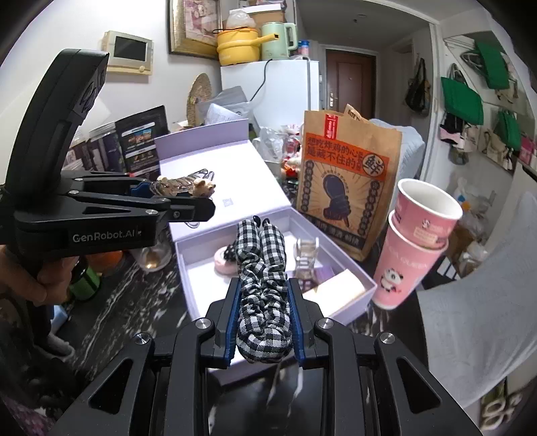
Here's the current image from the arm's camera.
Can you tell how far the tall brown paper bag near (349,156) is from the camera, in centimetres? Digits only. 27.3
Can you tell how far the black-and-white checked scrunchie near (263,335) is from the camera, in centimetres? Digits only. 8.7
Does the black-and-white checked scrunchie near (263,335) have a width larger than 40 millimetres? nope
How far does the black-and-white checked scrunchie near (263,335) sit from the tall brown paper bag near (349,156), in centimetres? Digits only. 27.4
